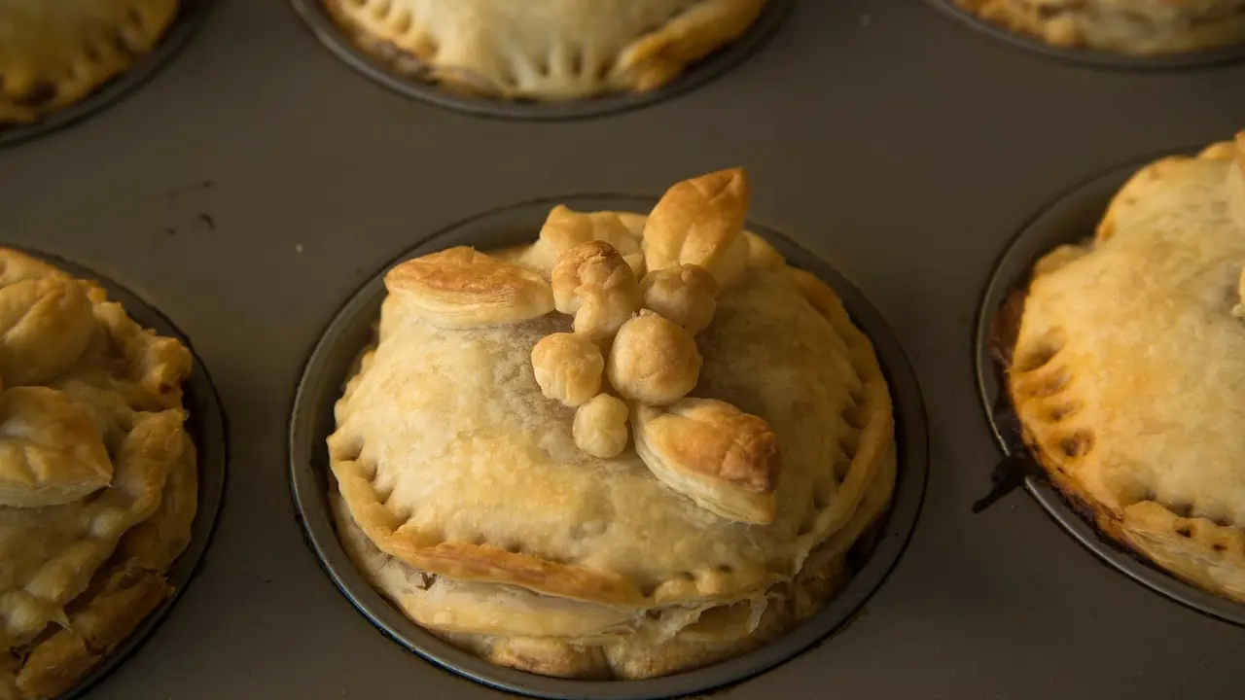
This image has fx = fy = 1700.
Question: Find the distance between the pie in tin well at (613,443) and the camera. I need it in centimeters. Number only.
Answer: 24.5

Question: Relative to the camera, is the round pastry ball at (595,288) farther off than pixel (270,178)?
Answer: No

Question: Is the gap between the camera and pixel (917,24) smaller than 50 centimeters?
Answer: Yes

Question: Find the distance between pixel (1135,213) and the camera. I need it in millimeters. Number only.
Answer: 292

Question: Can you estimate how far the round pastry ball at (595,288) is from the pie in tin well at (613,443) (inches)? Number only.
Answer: 0.9

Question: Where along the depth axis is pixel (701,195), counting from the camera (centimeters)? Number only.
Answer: 26.8

